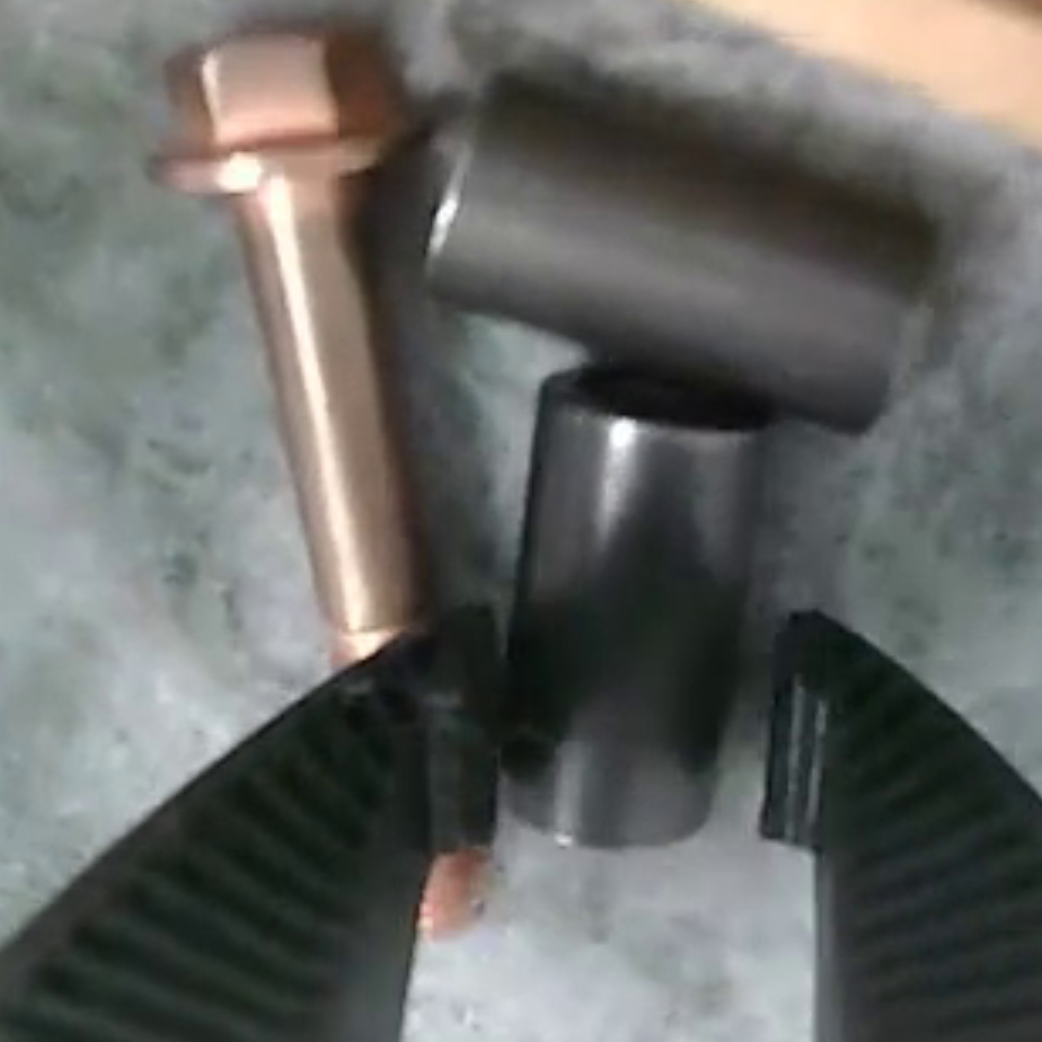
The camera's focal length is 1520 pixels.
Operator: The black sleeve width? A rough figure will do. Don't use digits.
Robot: seventeen millimetres
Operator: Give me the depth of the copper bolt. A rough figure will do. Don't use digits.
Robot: one hundred twelve millimetres
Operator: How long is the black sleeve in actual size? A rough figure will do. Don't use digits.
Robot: thirty-five millimetres
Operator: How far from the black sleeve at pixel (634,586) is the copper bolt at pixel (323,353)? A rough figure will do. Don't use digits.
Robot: twenty-eight millimetres
